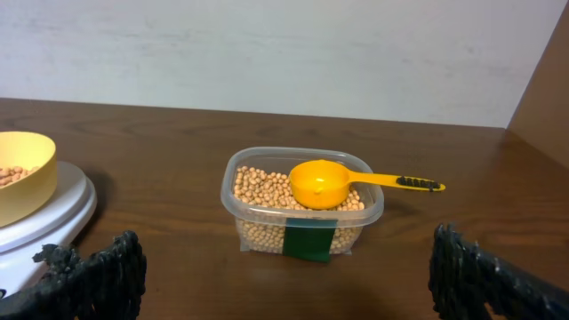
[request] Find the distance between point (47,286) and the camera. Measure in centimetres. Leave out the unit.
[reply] 7
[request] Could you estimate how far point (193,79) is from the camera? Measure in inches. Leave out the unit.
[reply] 23
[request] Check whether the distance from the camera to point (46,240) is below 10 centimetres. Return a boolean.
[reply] false
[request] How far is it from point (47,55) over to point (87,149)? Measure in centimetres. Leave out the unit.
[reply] 24
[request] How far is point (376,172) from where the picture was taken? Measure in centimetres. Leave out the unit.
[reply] 46
